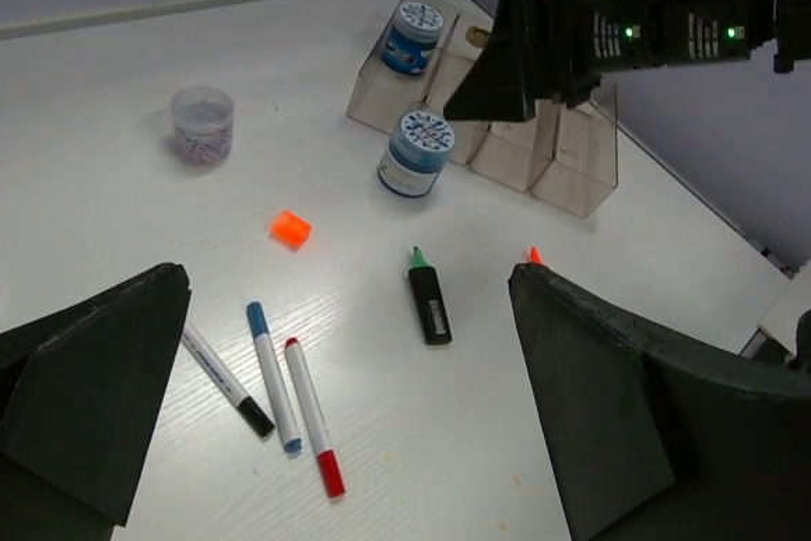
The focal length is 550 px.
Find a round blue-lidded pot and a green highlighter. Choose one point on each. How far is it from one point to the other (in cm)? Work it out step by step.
Round blue-lidded pot: at (415, 30), depth ≈ 67.1 cm
Green highlighter: at (422, 274), depth ≈ 51.0 cm
Offset in the image plane ≈ 28.3 cm
Depth offset = 67.1 - 51.0 = 16.1 cm
Straight-line distance = sqrt(offset in the image plane^2 + depth offset^2) = sqrt(28.3^2 + 16.1^2) = 32.6 cm
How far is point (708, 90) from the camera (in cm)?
73.0
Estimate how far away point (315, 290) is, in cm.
48.6
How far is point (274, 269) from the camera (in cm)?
48.7
